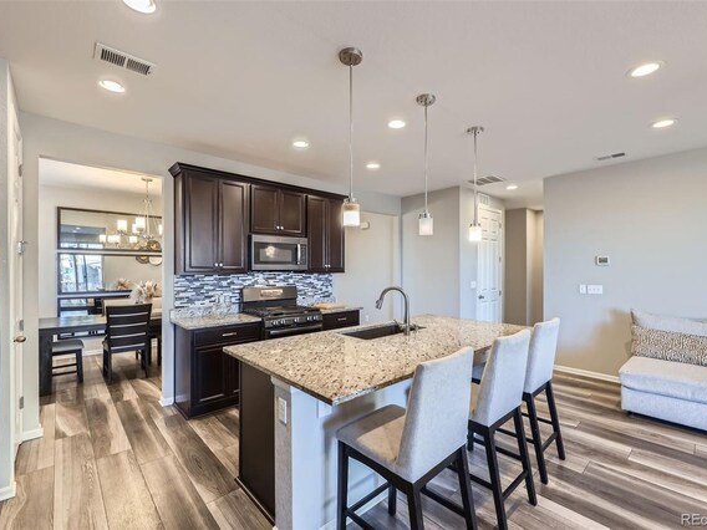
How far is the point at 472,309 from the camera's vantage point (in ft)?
17.9

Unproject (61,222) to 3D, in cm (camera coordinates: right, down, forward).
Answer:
(-451, -66, 557)

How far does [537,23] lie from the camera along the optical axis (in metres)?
1.74

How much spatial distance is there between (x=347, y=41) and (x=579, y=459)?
10.5 feet

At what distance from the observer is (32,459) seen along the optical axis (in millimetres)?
2620

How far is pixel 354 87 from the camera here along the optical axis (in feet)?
7.88

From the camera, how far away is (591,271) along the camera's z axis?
4.27 m

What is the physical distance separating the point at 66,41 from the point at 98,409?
125 inches

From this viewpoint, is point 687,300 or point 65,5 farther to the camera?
point 687,300

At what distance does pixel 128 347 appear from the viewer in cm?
436

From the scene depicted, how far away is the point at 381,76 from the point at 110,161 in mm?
2636

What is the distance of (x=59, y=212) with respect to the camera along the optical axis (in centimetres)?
555

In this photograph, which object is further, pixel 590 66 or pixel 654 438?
pixel 654 438

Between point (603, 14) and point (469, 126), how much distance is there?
136cm

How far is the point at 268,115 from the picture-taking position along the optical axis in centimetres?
287

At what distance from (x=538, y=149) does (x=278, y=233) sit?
3.00 m

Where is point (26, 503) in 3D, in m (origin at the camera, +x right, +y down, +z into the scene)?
(-1.95, 1.42, 2.16)

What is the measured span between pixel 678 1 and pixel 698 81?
1033 millimetres

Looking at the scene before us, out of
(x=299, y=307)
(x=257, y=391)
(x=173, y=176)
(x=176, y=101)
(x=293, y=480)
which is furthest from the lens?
(x=299, y=307)

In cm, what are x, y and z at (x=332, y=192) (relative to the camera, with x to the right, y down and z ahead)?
(-29, -106, 511)

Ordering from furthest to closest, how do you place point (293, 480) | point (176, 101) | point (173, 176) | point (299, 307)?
point (299, 307) → point (173, 176) → point (176, 101) → point (293, 480)

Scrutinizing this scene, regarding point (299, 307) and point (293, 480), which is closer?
point (293, 480)

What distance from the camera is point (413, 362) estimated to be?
1850 mm
